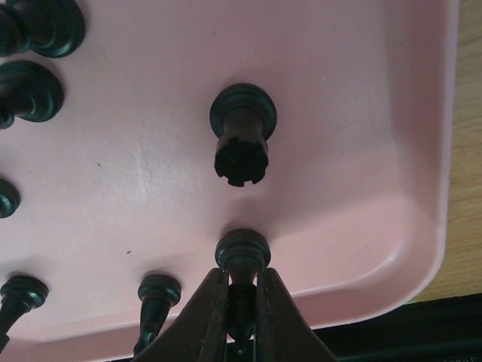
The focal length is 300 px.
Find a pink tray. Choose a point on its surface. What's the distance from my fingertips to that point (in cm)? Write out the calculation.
Where the fingertips would meet: pixel (244, 285), depth ≈ 9.5 cm
Pink tray: pixel (126, 200), depth ≈ 9.9 cm
Ahead = object depth - fingertip depth = 9.9 - 9.5 = 0.4 cm
Right of the fingertips ≈ -4.0 cm
Down from the fingertips ≈ -2.7 cm
Straight-line distance = √(ahead² + right² + down²) = √(0.4² + (-4.0)² + (-2.7)²) = 4.8 cm
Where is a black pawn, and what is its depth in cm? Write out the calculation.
Position in the image: (31, 90)
Edges: (32, 62), (32, 121)
Size in pixels = 121 - 62 = 59 px
Real size ≈ 1.5 cm
Distance = focal length · real size / size in pixels = 300 · 1.5 / 59 = 7.6 cm
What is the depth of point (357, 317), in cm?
11.6
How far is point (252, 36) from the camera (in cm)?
7.0
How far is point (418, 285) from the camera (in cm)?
10.3
